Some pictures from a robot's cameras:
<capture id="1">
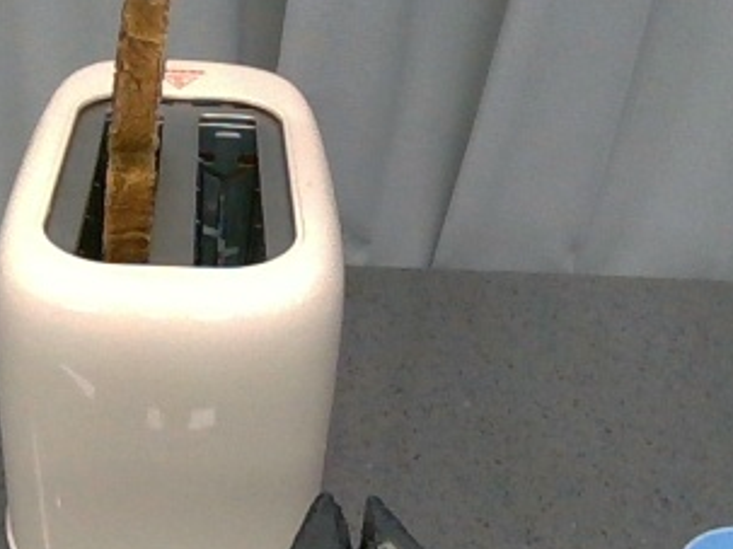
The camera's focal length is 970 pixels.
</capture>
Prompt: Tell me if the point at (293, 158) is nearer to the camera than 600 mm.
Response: Yep

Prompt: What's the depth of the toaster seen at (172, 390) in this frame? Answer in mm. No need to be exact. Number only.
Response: 321

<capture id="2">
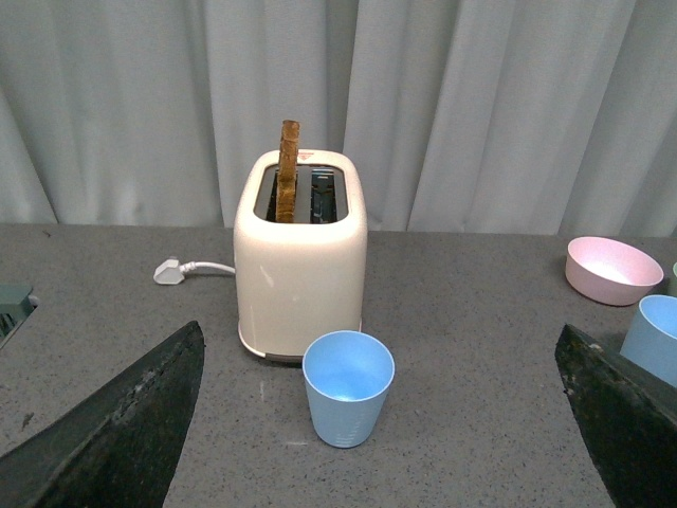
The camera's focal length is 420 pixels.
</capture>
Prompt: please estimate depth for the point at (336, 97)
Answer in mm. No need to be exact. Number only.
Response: 607

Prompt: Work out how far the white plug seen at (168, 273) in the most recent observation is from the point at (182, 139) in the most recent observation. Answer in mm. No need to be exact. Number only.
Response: 205

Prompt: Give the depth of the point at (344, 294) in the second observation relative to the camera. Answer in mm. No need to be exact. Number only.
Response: 409

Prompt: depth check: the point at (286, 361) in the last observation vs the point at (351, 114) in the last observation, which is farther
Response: point at (351, 114) in the last observation

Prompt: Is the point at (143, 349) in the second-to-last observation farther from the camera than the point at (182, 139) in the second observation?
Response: Nope

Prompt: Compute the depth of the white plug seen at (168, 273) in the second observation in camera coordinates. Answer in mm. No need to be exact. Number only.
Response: 557

